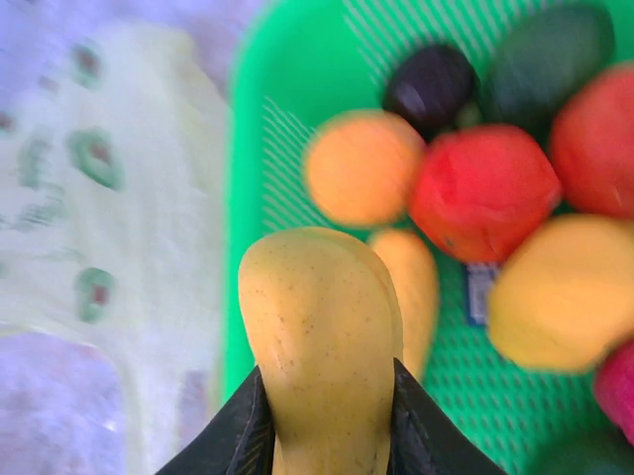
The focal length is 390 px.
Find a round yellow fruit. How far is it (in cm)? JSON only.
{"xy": [565, 292], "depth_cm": 17.2}
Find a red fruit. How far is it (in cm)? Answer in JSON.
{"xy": [483, 193], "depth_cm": 18.8}
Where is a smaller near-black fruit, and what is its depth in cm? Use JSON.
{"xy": [428, 84], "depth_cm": 22.6}
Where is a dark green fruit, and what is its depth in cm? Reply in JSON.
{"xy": [550, 49], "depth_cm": 20.2}
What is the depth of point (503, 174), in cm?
18.6
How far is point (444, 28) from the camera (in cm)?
23.7
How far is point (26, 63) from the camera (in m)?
0.552
